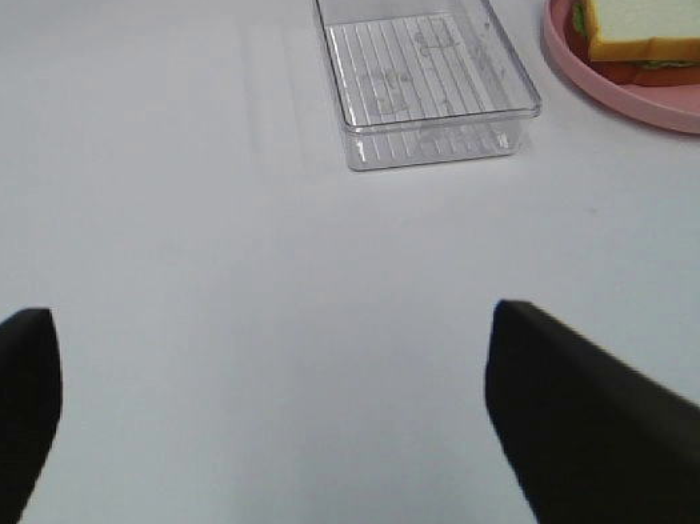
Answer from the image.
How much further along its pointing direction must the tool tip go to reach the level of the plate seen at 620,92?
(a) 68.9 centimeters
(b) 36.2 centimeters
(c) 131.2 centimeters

(b)

